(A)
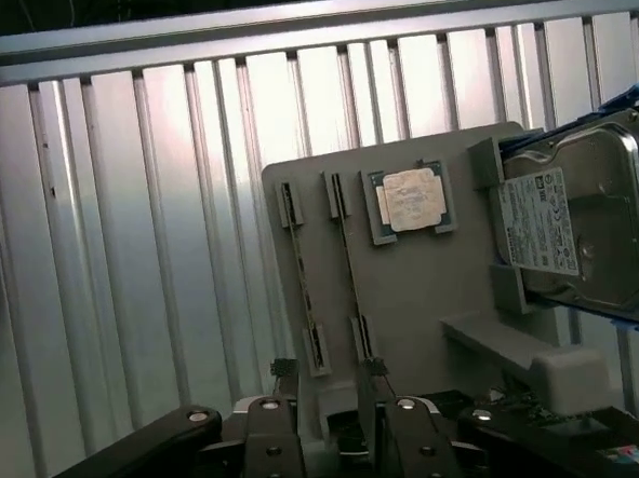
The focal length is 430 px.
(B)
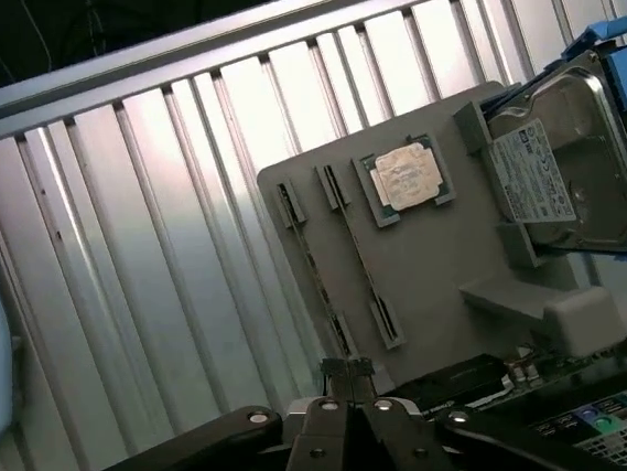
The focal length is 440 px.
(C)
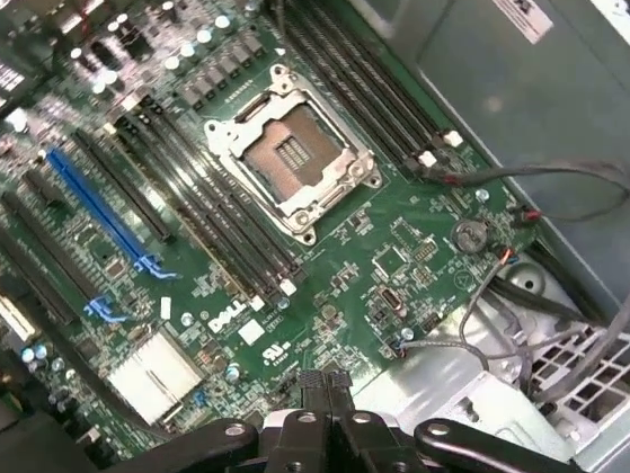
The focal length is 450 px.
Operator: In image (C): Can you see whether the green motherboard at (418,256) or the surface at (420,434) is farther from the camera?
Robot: My answer is the green motherboard at (418,256).
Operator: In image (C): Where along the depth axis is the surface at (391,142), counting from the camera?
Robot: Its depth is about 28.9 cm.
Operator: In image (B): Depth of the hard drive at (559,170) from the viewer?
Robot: Roughly 23.9 cm from the viewpoint.
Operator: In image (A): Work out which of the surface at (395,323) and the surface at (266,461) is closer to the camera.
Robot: the surface at (266,461)
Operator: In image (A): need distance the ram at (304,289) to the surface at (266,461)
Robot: Approximately 23.9 cm.
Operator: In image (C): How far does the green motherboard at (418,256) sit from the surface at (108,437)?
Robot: Roughly 23.3 cm.
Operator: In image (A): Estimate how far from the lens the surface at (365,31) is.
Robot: About 33.3 cm.
